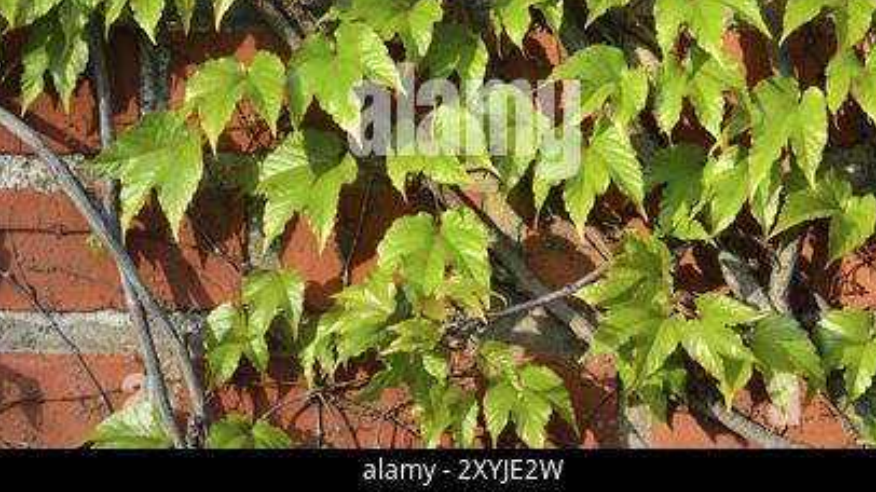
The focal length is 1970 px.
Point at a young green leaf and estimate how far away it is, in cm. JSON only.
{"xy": [156, 165], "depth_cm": 119.0}
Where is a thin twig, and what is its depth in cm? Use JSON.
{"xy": [115, 219], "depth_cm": 122.4}
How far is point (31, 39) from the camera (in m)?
1.213
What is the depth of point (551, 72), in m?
1.213
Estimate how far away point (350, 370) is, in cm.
123.7
